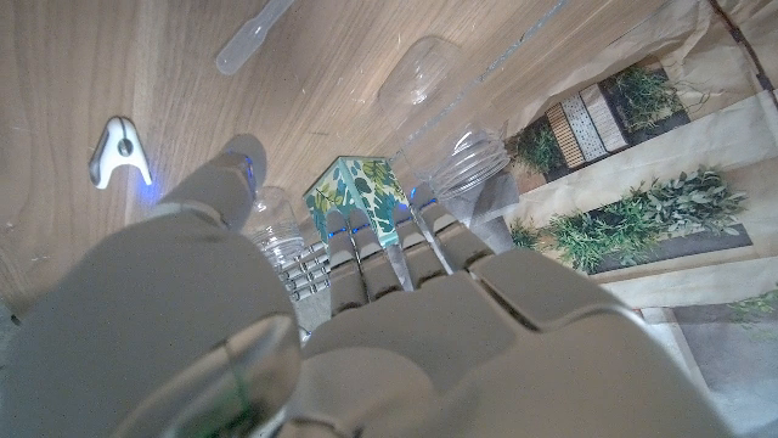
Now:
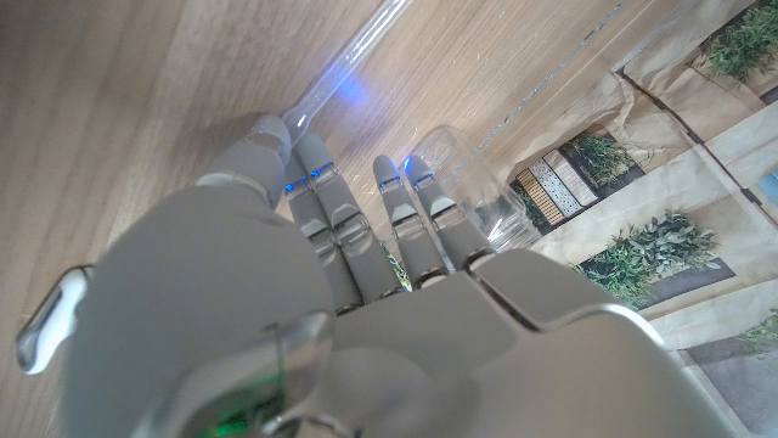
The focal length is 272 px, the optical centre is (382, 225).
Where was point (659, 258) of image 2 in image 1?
[675, 217]
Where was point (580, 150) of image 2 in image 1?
[623, 86]
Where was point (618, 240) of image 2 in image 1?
[635, 192]
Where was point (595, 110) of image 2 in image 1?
[656, 37]
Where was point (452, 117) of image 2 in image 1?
[444, 27]
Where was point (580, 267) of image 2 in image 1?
[588, 214]
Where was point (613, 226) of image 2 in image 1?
[635, 177]
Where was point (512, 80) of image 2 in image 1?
out of view
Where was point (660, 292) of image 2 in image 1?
[664, 251]
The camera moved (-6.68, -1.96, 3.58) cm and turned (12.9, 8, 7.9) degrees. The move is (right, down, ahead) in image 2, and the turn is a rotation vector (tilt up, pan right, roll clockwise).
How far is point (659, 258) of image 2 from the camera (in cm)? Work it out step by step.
In image 1: (675, 217)
Lens distortion: small
Without the rotation = (675, 217) rotated by (-12.9, -8, -7.9) degrees = (605, 243)
Shift in x = 605 - 659 = -54 px
Pixels from centre = 605 - 382 = 223 px
Depth = (focal length * move right - pixels from centre * move ahead) / shift = (272 * (-6.68) - 223 * 3.58) / (-54) = (-1816.96 - 798.34) / (-54) = -2615.3 / (-54) = 48.4 cm
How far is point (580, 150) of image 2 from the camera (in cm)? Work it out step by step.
In image 1: (623, 86)
Lens distortion: small, but non-square pixels can throw off triangulation
Depth by eye ~ 52.8 cm
